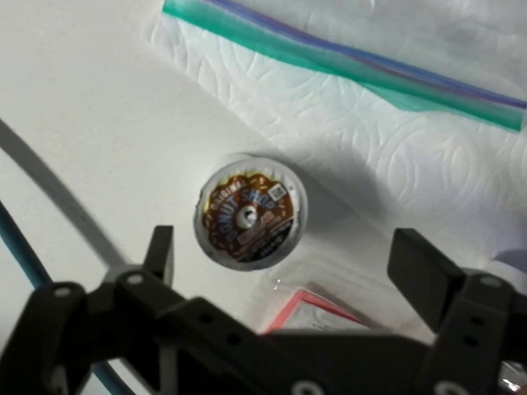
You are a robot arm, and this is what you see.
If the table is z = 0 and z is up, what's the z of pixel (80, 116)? It's 0.0 cm up.
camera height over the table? It's 20.0 cm up.
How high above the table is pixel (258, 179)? It's 3.6 cm up.
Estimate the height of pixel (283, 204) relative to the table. It's 3.8 cm up.
